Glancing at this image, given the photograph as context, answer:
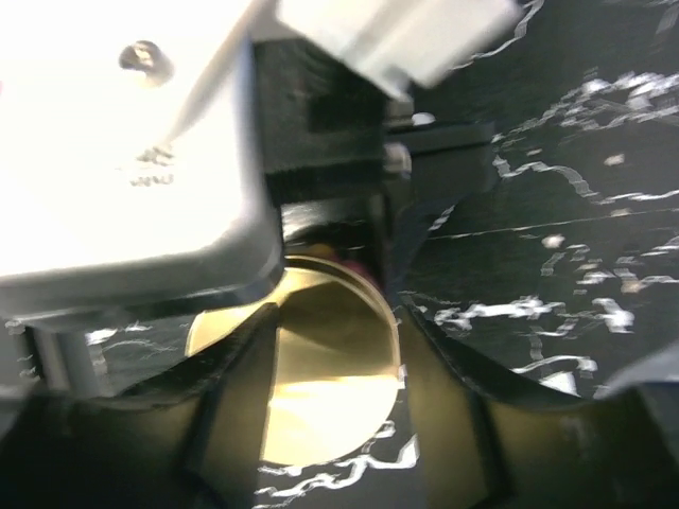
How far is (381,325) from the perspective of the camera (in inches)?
5.95

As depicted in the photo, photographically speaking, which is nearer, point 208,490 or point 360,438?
point 208,490

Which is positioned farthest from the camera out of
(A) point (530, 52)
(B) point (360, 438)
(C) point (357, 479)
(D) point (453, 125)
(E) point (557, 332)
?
(C) point (357, 479)

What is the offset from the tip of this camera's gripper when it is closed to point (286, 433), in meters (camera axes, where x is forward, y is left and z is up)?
(0.010, 0.020, -0.048)

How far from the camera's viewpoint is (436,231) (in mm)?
215

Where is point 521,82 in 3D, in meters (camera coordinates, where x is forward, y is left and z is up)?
(0.200, -0.086, 0.086)

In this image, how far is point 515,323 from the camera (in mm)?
221

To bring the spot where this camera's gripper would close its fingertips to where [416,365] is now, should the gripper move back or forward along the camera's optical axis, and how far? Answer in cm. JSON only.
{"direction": "back", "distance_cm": 2.7}

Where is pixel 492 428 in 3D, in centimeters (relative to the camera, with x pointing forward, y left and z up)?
(6.0, -2.2, -2.5)

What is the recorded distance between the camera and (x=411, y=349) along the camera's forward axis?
0.131 metres

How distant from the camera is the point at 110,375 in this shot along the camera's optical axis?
0.781 ft

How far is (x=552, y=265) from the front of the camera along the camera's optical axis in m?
0.215

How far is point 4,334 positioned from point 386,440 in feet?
0.743

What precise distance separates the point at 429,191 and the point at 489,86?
125 mm

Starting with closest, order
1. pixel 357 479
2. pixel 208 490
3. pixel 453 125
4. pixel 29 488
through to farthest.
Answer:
pixel 29 488 < pixel 208 490 < pixel 453 125 < pixel 357 479

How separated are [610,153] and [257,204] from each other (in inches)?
8.50

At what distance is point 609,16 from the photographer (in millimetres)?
193

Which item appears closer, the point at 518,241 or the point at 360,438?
the point at 360,438

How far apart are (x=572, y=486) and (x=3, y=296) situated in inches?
2.71

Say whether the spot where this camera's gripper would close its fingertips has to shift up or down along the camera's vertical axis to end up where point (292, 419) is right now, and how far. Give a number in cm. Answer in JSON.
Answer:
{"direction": "down", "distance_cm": 4.2}

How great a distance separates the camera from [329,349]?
154 millimetres

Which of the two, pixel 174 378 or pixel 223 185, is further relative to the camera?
pixel 174 378

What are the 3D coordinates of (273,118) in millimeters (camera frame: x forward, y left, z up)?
(52, 9, 18)

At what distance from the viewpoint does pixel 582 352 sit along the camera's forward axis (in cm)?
22.3

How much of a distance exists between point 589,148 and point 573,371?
0.118 metres

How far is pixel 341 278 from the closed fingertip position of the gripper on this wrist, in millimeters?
12
